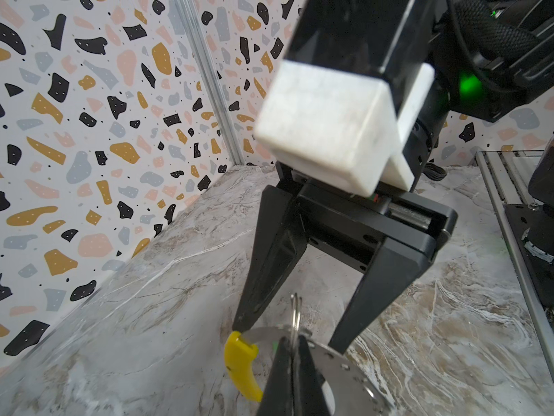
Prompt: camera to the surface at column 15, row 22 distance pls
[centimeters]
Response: 42.1

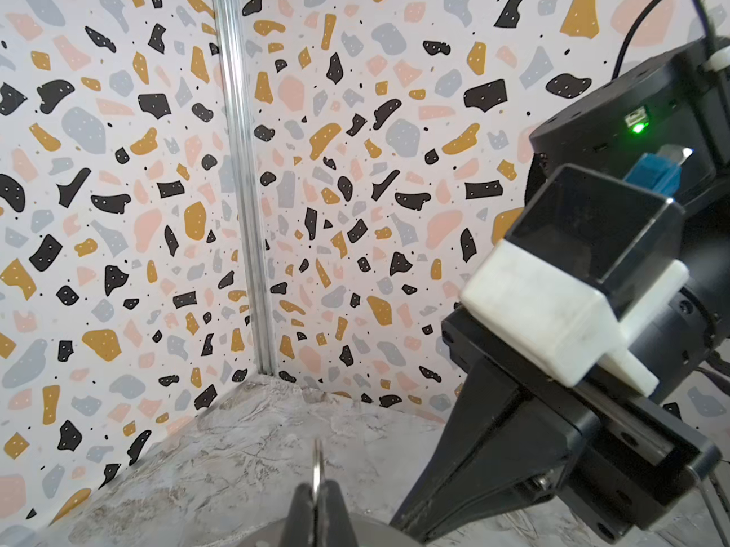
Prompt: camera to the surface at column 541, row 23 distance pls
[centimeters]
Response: 54.9

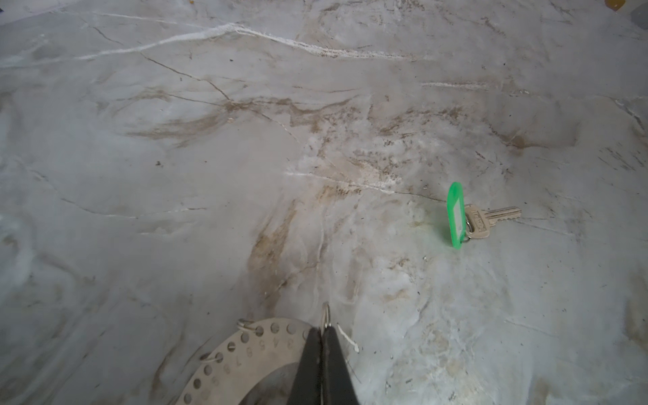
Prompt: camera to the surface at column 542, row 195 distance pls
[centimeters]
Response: 18.5

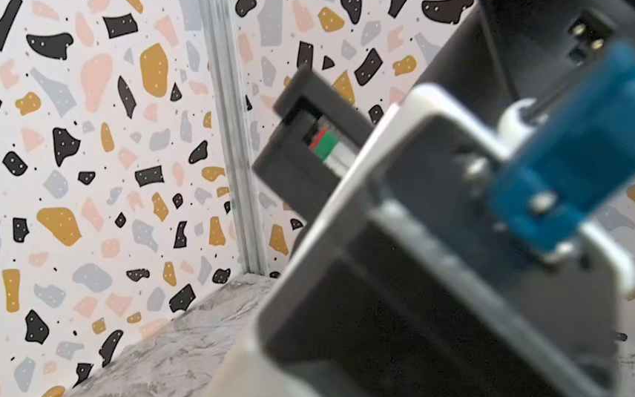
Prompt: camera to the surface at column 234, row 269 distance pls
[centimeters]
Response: 90.3

